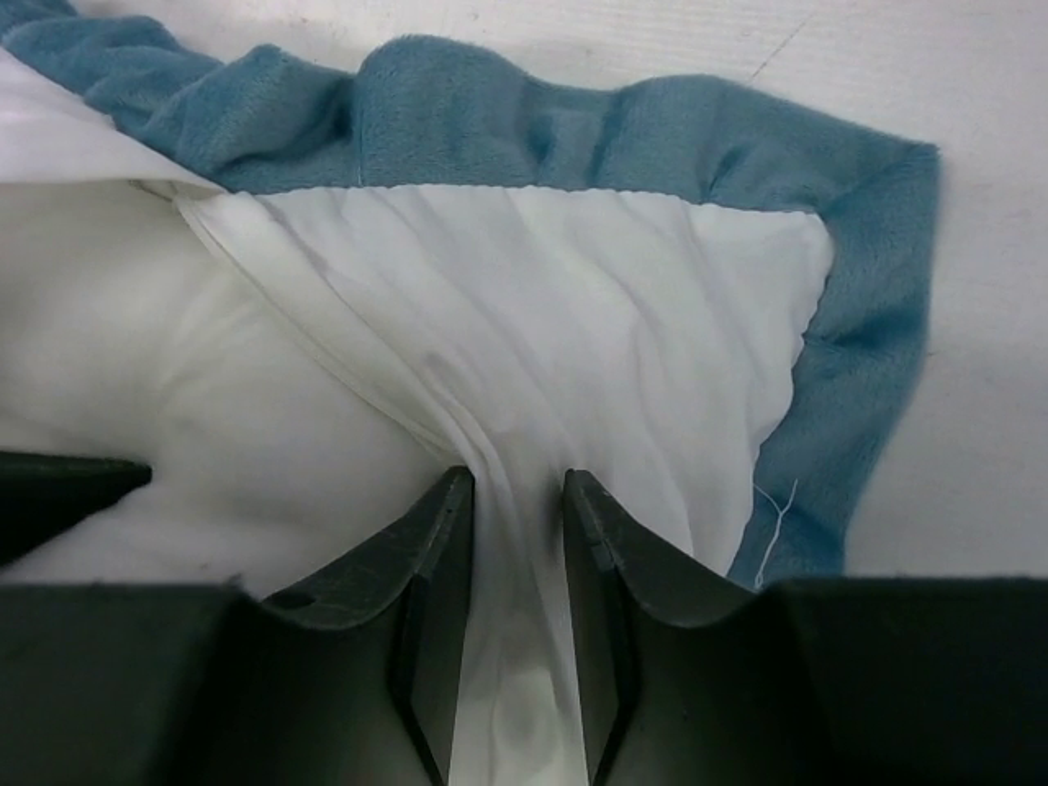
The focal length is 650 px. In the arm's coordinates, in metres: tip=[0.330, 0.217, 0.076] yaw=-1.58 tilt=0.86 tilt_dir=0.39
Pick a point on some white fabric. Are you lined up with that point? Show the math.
White fabric: at (533, 331)
Going straight down, the gripper lands at: (519, 466)
Error right in the picture: about -0.002 m
Error up in the picture: about 0.032 m
Picture right, in the arm's axes = (cos(yaw), sin(yaw)) = (cos(-1.58), sin(-1.58)) = (-0.009, -1.000)
Picture up, in the arm's axes = (-sin(yaw), cos(yaw)) = (1.000, -0.009)
Move = error right * picture right + error up * picture up = -0.002 * (-0.009, -1.000) + 0.032 * (1.000, -0.009) = (0.032, 0.002) m
Goal = tip + move = (0.330, 0.217) + (0.032, 0.002) = (0.362, 0.219) m
Distance to move = sqrt(0.032^2 + 0.002^2) = 0.032 m
Lined up (within 0.02 m)? 0.032 >= 0.02, so no
